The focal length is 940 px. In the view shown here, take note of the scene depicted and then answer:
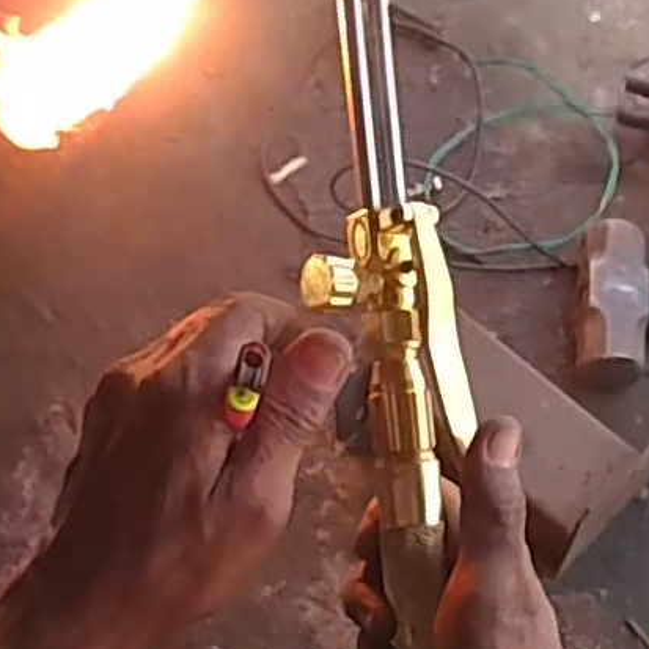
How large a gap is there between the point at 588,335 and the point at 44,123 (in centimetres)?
49.3

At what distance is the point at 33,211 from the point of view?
3.466 feet

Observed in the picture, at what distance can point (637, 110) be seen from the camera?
3.498ft

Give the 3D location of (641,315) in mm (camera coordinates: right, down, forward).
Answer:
(289, -7, 857)

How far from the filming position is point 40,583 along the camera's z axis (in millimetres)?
316

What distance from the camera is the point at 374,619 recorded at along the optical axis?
1.193 ft

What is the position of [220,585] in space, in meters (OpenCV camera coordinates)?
(-0.035, 0.088, 0.311)

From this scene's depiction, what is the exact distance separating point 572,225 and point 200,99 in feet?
1.42

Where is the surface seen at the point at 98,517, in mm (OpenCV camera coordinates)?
(-75, 65, 313)

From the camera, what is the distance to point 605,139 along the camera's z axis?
3.357ft

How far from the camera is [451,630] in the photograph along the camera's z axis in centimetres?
31.9

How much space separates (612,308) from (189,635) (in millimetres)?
472

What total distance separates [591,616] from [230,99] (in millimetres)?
690

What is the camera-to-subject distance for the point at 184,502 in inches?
12.06

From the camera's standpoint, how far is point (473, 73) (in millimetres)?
1079

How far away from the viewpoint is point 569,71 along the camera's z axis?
43.41 inches

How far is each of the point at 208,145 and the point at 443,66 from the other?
0.27m
